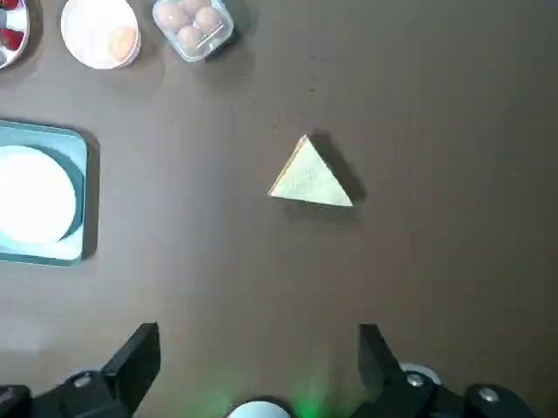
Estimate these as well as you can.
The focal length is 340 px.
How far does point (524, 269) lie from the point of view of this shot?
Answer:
660 mm
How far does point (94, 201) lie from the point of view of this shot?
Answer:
612 mm
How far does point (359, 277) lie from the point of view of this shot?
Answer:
653 mm
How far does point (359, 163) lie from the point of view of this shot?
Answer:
619 mm
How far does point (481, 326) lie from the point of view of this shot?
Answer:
678 mm
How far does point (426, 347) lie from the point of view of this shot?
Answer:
682 mm
